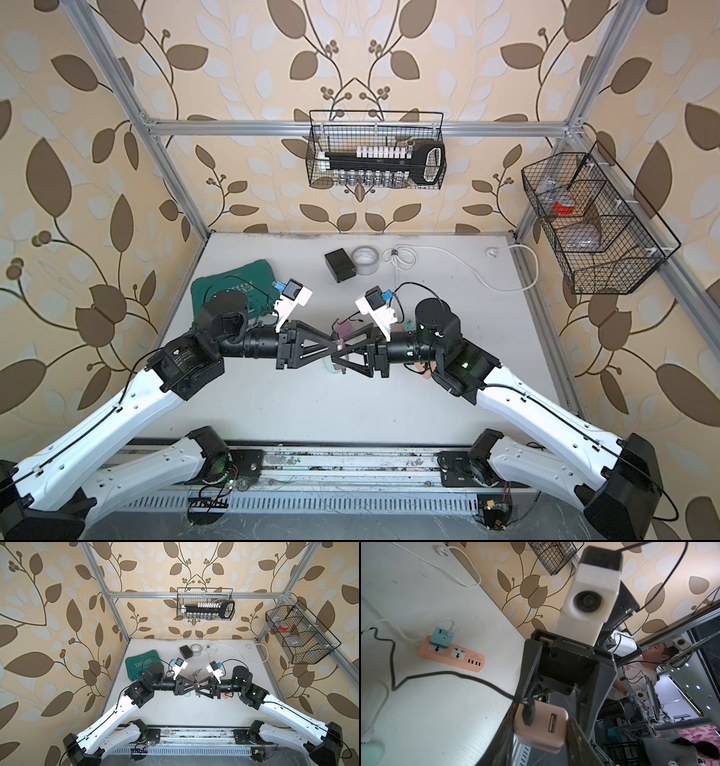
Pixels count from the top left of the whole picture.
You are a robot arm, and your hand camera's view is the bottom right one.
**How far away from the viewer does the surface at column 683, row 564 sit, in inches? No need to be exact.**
19 inches, roughly.

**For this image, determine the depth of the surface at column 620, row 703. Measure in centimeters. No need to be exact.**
Close to 69 centimeters.

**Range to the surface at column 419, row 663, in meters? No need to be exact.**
About 0.31 meters.

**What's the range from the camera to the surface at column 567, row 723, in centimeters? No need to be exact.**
Maybe 9 centimeters.

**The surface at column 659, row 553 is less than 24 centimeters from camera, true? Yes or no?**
no

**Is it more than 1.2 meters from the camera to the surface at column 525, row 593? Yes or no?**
no

